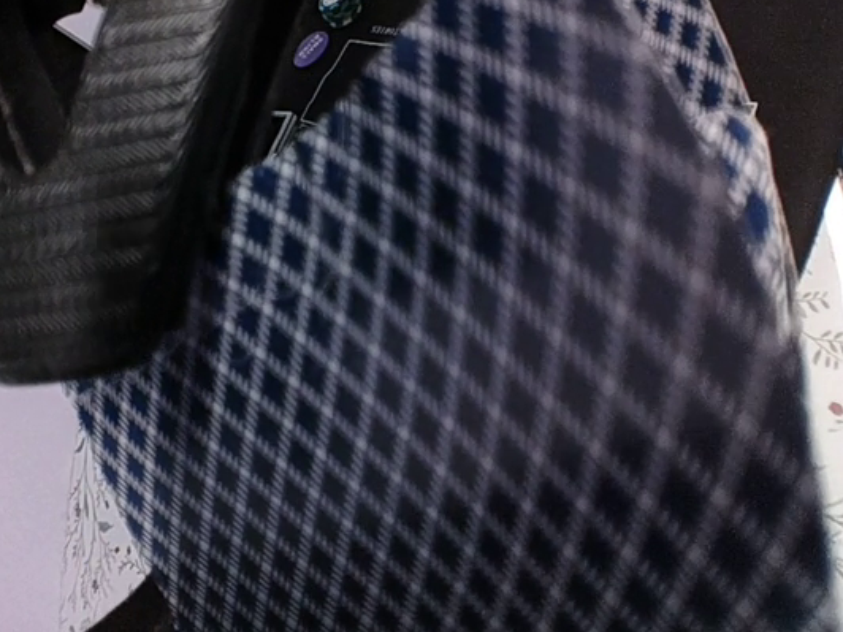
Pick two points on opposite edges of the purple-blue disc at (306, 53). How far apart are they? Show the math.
Actual span ≈ 4.7 cm
Edges: (295, 65), (326, 33)
Apparent span = √((326 − 295)² + (65 − 33)²) = 45 px
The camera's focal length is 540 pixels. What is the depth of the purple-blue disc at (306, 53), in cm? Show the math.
Distance = focal length × actual span ÷ apparent span = 540 × 4.7 ÷ 45 = 56.4 cm
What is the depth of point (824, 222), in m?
0.21
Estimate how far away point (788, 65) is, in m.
0.23
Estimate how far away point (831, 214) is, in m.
0.21
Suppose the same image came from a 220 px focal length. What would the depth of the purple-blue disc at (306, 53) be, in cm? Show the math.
Distance = focal length × actual span ÷ apparent span = 220 × 4.7 ÷ 45 = 23.0 cm
